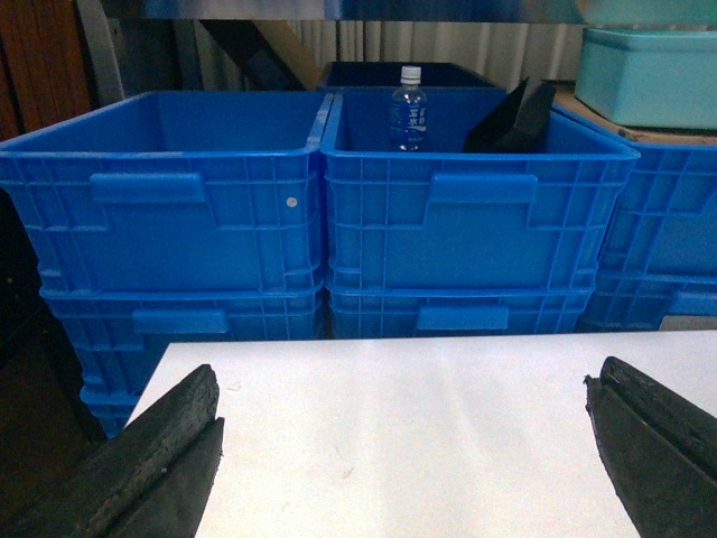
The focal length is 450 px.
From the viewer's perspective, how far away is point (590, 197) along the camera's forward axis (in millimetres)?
460

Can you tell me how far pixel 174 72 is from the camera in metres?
1.013

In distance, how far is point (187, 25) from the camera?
38.37 inches

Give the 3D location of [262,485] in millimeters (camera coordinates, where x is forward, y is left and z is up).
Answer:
(359, 84, -164)

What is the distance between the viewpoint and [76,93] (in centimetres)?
74.3

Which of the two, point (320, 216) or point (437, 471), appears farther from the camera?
point (320, 216)

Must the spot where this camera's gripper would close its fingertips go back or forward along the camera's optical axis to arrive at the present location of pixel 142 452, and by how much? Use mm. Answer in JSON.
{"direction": "back", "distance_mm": 23}

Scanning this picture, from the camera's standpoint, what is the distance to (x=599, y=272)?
54.8 centimetres

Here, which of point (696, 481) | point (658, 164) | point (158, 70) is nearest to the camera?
point (696, 481)

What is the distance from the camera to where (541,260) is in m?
0.497

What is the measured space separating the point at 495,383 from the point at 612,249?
0.228 m

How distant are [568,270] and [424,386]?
0.691 ft

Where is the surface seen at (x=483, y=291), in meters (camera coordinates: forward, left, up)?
(0.512, -0.130, -0.014)

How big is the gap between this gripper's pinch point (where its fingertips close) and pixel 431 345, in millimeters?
418

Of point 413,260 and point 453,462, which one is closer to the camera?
point 453,462

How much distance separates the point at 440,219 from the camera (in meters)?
0.466

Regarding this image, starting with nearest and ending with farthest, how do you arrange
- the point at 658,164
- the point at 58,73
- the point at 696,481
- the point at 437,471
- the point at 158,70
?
the point at 696,481
the point at 437,471
the point at 658,164
the point at 58,73
the point at 158,70

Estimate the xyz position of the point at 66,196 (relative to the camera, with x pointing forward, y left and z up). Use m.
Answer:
(0.433, 0.289, 0.080)

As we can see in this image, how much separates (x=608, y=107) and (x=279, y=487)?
0.587 metres

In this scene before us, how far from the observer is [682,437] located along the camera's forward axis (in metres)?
0.077

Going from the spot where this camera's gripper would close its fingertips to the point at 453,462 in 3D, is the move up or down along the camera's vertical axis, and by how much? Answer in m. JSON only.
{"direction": "down", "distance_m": 0.131}

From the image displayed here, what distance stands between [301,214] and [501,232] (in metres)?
0.208

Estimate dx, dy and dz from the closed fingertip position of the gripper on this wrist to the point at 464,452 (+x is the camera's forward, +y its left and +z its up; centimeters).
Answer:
(28.9, -7.4, -12.6)

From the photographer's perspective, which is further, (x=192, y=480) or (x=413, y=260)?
(x=413, y=260)

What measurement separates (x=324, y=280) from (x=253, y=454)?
0.663 ft

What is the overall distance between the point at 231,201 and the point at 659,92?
50.6 centimetres

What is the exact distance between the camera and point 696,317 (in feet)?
1.869
